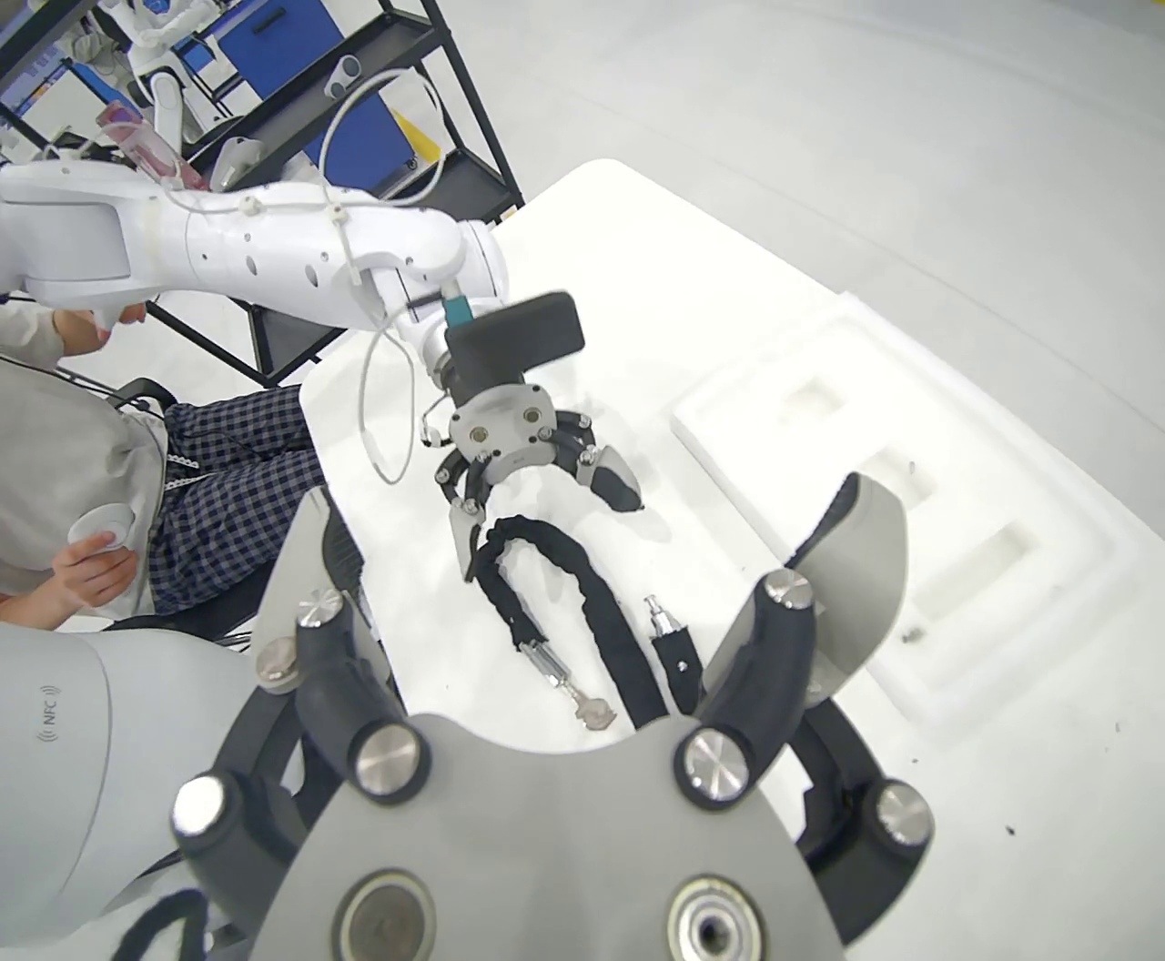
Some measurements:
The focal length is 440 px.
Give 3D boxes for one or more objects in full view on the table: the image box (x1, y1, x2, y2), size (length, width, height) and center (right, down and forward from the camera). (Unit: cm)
black fabric chain lock: [473, 515, 668, 729], [22.0, 9.9, 2.3], [-1.6, 12.4, 39.8] cm

